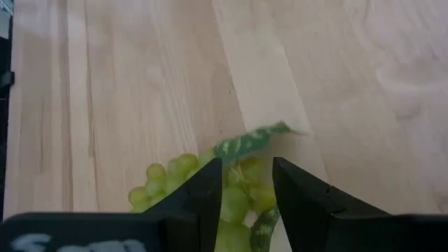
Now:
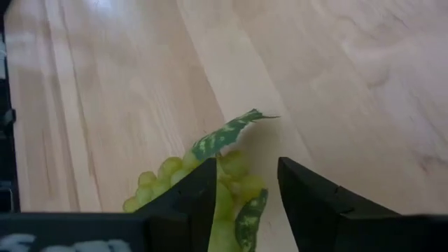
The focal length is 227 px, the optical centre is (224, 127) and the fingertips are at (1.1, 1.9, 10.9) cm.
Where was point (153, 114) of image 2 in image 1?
[168, 106]
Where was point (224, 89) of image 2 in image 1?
[248, 94]
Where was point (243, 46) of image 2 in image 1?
[275, 55]
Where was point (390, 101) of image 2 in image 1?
[416, 137]
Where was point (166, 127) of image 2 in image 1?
[180, 122]
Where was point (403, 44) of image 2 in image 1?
[437, 83]
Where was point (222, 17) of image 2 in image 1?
[258, 21]
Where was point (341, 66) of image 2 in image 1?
[372, 93]
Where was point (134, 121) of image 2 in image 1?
[146, 110]
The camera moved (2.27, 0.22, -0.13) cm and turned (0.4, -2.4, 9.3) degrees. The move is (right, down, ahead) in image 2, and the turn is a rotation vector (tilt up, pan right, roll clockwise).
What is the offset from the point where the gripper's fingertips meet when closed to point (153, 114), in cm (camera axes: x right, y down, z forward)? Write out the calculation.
Match in image 1: (168, 106)
Lens distortion: small
With the camera's turn undone = (168, 106) rotated by (-0.4, 2.4, -9.3) degrees = (175, 116)
Parallax in x = 175 - 153 = 22 px
Pixels from centre = 175 - 224 = -49 px
Depth = (focal length × move right - pixels from centre × move ahead) / parallax = (227 × 2.27 - (-49) × (-0.13)) / 22 = (515.29 - 6.37) / 22 = 508.92 / 22 = 23.1 cm
Right of the camera = (x - centre x) × depth / focal length = (153 - 224) × 23.1 / 227 = -7.2 cm
Down from the camera = (y - centre y) × depth / focal length = (114 - 127) × 23.1 / 227 = -1.3 cm
From the fingertips = (right, down, depth) - fingertips = (-7.2, -1.3, 23.1) - (1.1, 1.9, 10.9) = (-8.3, -3.2, 12.2) cm
Would closing now pinch that exact spot? no
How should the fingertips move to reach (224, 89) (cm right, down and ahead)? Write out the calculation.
Match in image 1: (248, 94)
Lens distortion: small
With the camera's turn undone = (248, 94) rotated by (-0.4, 2.4, -9.3) degrees = (252, 91)
Parallax in x = 252 - 224 = 28 px
Pixels from centre = 252 - 224 = 28 px
Depth = (focal length × move right - pixels from centre × move ahead) / parallax = (227 × 2.27 - 28 × (-0.13)) / 28 = (515.29 - (-3.64)) / 28 = 518.93 / 28 = 18.5 cm
Right of the camera = (x - centre x) × depth / focal length = (224 - 224) × 18.5 / 227 = 0.0 cm
Down from the camera = (y - centre y) × depth / focal length = (89 - 127) × 18.5 / 227 = -3.1 cm
From the fingertips = (right, down, depth) - fingertips = (0.0, -3.1, 18.5) - (1.1, 1.9, 10.9) = (-1.1, -5.0, 7.6) cm
Would closing now pinch that exact spot? no
